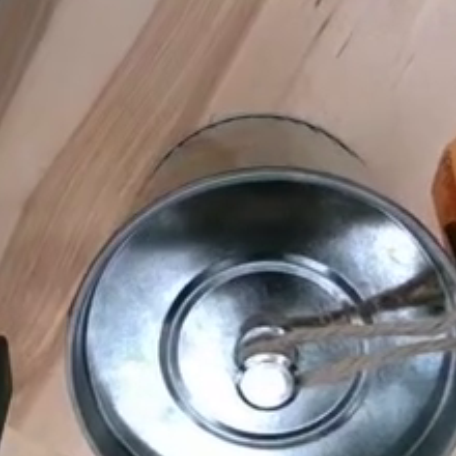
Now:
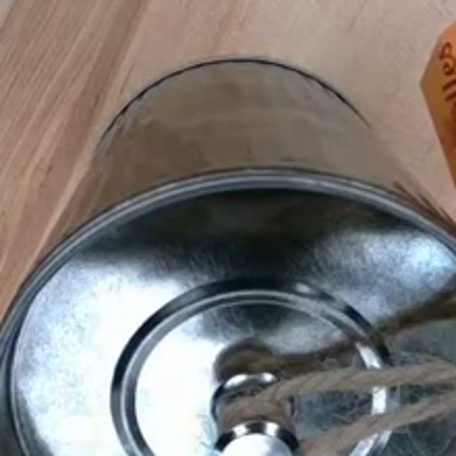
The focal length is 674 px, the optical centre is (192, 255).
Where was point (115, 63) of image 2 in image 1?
[201, 107]
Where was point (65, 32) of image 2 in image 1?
[164, 81]
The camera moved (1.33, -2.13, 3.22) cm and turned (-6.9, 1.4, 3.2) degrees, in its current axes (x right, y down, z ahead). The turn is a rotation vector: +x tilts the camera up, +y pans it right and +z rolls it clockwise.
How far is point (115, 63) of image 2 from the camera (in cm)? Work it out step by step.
Match in image 1: (201, 107)
Lens distortion: small
With the camera's turn undone = (201, 107) rotated by (6.9, -1.4, -3.2) degrees = (174, 19)
Disparity in x = 174 - 115 = 59 px
Pixels from centre = 174 - 192 = -18 px
Depth = (focal length × move right - pixels from centre × move ahead) / disparity = (674 × 1.33 - (-18) × 3.22) / 59 = (896.42 - (-57.96)) / 59 = 954.38 / 59 = 16.2 cm
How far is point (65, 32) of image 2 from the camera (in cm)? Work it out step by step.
Match in image 1: (164, 81)
Lens distortion: small
With the camera's turn undone = (164, 81) rotated by (6.9, -1.4, -3.2) degrees = (134, -7)
Disparity in x = 134 - 65 = 69 px
Pixels from centre = 134 - 192 = -58 px
Depth = (focal length × move right - pixels from centre × move ahead) / disparity = (674 × 1.33 - (-58) × 3.22) / 69 = (896.42 - (-186.76)) / 69 = 1083.18 / 69 = 15.7 cm
